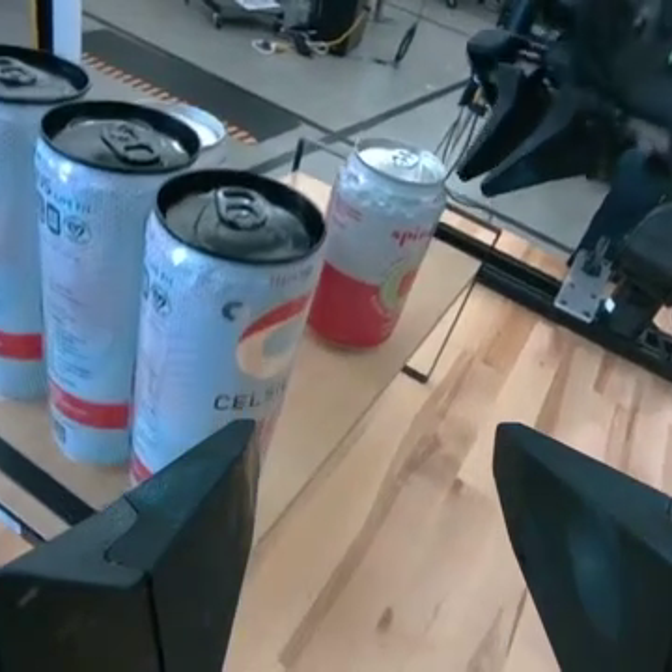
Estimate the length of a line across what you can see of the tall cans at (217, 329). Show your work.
Physical size ~ 5.3 cm
Edges: (139, 323), (301, 336)
Apparent size = sqrt((301 - 139)**2 + (336 - 323)**2) = 163 px
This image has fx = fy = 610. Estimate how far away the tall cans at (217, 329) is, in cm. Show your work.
Depth = focal length * physical size / apparent size = 610 * 5.3 / 163 = 19.8 cm
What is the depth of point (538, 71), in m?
0.387
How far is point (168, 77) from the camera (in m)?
3.287
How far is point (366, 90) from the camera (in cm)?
386.5
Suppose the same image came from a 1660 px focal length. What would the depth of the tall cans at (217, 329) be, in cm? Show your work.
Depth = focal length * physical size / apparent size = 1660 * 5.3 / 163 = 54.0 cm
